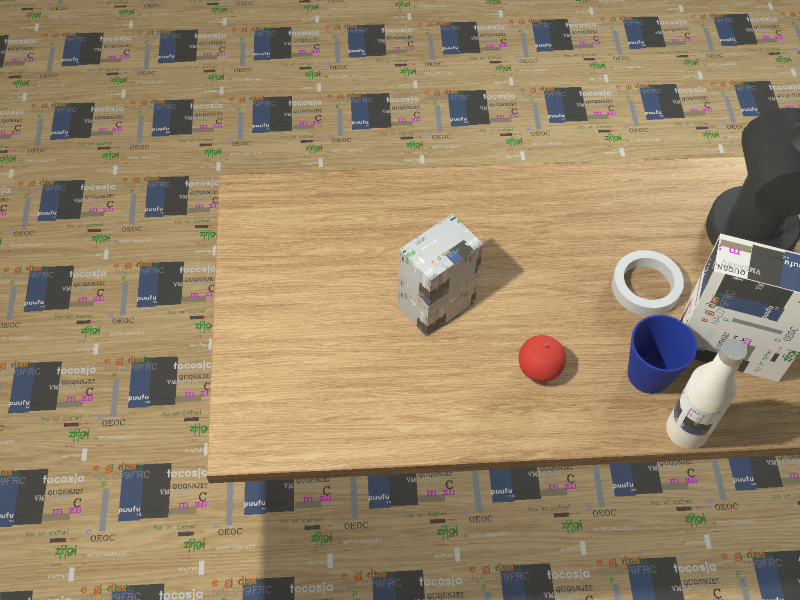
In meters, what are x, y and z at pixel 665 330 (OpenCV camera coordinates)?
(0.376, 0.043, 1.483)

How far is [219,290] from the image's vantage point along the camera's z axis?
5.199 feet

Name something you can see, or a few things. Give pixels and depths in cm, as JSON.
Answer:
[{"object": "bottle", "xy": [706, 397], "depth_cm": 134.0}]

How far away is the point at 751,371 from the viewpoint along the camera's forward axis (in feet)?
4.972

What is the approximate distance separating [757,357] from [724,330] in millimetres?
74

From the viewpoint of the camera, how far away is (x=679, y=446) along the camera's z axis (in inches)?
57.54

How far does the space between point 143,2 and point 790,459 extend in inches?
79.54

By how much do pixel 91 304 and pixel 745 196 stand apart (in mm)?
1455

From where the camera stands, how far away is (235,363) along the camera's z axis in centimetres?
151.9

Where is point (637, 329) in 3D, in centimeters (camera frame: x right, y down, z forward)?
(33.1, 4.1, 146.1)

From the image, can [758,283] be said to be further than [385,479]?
No

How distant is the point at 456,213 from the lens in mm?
1668

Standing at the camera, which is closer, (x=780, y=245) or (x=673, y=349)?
(x=673, y=349)

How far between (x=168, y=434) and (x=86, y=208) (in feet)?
2.105

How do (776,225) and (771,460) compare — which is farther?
(771,460)

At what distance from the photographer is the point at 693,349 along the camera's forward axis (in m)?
1.441

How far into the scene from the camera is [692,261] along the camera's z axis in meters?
1.627

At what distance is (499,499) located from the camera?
2.129m
